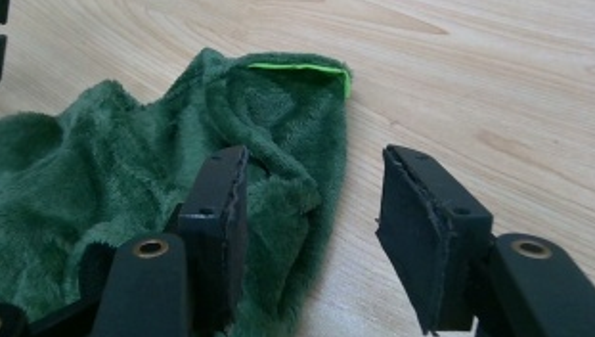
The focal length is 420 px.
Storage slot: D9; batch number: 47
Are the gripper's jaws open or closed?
Open
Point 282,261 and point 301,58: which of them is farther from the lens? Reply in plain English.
Farther: point 301,58
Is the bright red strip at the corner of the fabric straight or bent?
The strip at the corner of the fabric is bright green, not red, and it bends at the corner.
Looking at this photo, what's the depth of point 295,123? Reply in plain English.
It's 17.1 cm away.
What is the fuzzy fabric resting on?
The fuzzy fabric is resting on a light surface with a wood-grain pattern.
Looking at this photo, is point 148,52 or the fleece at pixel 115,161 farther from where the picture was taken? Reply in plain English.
point 148,52
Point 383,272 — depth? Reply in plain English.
Maybe 15.4 cm.
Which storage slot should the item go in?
The item should go in storage slot D9.
